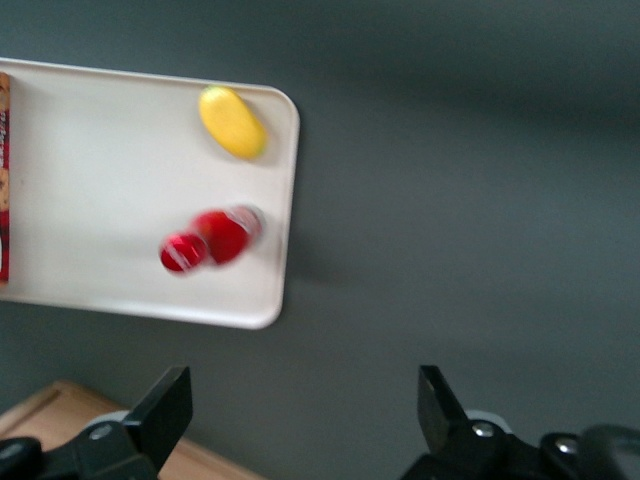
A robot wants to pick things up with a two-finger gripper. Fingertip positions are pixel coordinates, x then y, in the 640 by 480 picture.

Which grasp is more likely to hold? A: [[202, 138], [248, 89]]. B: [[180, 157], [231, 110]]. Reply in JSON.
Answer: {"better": "A", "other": "finger_hits_object"}

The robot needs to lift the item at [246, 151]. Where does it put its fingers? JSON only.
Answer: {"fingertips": [[212, 147], [260, 105]]}

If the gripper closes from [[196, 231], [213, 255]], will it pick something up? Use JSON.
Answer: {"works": false, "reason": "too_narrow"}

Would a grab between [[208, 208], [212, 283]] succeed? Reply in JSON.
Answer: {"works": true}

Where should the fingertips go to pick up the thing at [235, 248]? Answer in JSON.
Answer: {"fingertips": [[199, 288], [205, 207]]}

